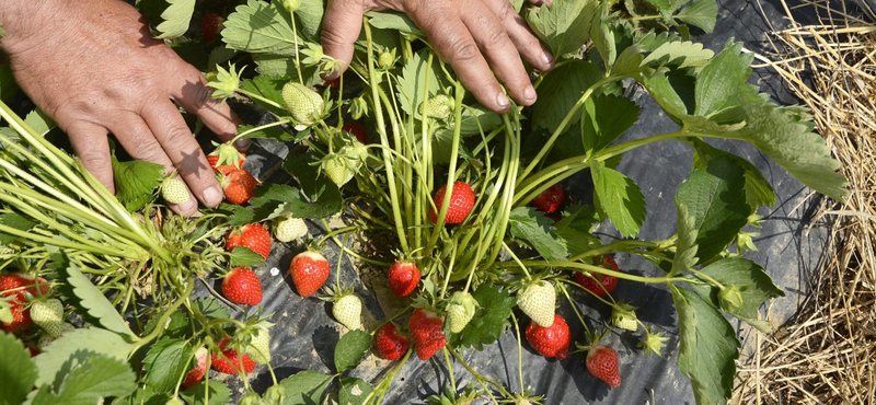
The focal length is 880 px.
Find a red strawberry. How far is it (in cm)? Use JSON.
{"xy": [426, 333], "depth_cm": 67.6}
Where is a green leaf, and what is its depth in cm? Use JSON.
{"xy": [715, 205], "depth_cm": 61.0}
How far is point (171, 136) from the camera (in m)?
0.71
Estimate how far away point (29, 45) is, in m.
0.69
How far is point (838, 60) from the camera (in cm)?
90.5
